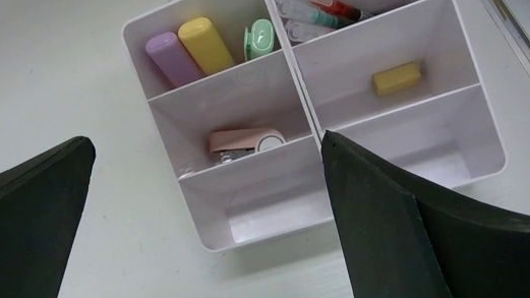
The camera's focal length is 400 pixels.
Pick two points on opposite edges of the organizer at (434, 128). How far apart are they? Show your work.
Actual size ≈ 19.2 cm
Edges: (161, 140), (466, 36)
Size in pixels = √((466 − 161)² + (140 − 36)²) = 322 px
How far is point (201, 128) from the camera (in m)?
0.322
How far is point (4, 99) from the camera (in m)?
0.453
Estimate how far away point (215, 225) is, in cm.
29.4
